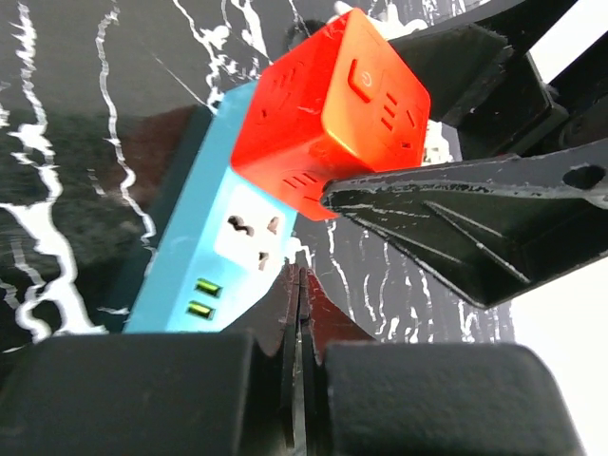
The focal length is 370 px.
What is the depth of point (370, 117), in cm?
13.8
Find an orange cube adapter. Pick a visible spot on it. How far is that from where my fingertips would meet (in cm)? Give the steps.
Where the fingertips would meet: pixel (300, 279), depth: about 14.9 cm
Orange cube adapter: pixel (338, 111), depth: about 12.6 cm
Ahead = object depth - fingertip depth = 12.6 - 14.9 = -2.3 cm
Right of the fingertips: about 1.3 cm
Down from the fingertips: about -6.0 cm
Total distance = sqrt(ahead^2 + right^2 + down^2) = sqrt((-2.3)^2 + 1.3^2 + (-6.0)^2) = 6.6 cm
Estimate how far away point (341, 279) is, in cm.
27.7
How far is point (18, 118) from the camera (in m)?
0.130
